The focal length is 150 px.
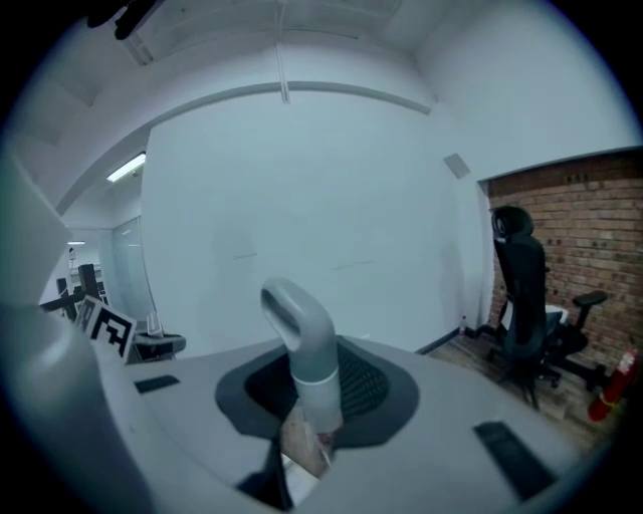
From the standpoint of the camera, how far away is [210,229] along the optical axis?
689 mm

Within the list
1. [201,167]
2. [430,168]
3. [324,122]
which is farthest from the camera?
[430,168]

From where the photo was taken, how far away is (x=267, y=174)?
0.721m

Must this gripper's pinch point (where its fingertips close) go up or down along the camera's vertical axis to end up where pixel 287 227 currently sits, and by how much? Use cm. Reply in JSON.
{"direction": "up", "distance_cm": 21.2}

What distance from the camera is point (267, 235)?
29.52 inches

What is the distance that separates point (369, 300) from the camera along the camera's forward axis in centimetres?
87.5

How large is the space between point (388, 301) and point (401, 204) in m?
0.626

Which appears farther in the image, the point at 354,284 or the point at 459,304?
the point at 459,304

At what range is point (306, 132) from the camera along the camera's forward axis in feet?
2.410

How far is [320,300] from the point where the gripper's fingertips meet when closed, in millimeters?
740

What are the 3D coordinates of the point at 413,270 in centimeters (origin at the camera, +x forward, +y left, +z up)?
(91.9, -60.5, -8.3)

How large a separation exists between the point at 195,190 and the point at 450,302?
1.952m

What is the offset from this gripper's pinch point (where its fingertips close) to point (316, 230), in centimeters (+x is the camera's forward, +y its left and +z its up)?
(68.6, 2.1, 19.9)

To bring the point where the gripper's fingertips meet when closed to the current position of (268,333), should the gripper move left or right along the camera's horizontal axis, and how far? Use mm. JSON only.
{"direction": "left", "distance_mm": 297}

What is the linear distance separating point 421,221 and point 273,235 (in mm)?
943

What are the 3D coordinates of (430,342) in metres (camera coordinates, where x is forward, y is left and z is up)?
(1.008, -0.900, -0.706)

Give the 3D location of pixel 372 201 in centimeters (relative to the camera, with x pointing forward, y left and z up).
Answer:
(83.6, -29.3, 33.4)

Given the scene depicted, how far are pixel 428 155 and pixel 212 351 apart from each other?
6.678 ft

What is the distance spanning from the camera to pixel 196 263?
2.253 feet

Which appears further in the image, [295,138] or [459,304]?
[459,304]

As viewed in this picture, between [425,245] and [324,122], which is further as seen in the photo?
[425,245]

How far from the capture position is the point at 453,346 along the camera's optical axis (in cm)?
96.6

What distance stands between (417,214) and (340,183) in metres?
0.561

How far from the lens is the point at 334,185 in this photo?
79.0 cm

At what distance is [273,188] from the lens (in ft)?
2.408

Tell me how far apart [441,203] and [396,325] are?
96.1 centimetres

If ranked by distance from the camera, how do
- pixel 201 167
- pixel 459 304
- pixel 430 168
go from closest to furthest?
pixel 201 167 → pixel 430 168 → pixel 459 304
